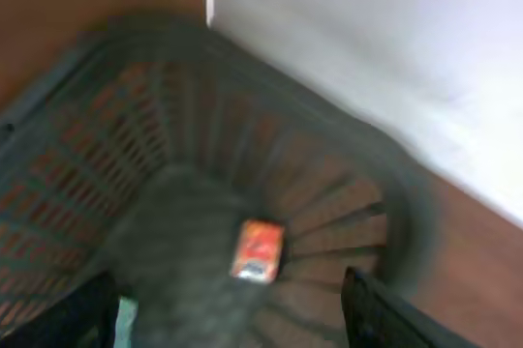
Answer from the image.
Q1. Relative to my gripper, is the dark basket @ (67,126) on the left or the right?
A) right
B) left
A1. B

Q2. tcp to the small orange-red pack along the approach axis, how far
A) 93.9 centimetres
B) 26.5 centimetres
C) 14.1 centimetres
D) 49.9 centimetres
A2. B

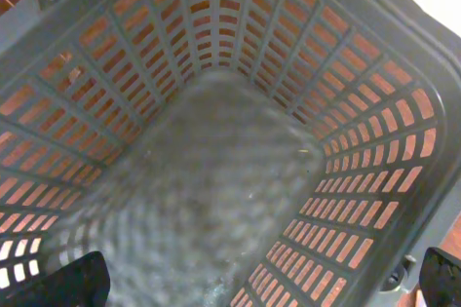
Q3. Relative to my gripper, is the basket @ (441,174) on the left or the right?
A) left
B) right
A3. B

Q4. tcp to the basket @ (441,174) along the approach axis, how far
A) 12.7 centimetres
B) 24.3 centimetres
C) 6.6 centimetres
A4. A

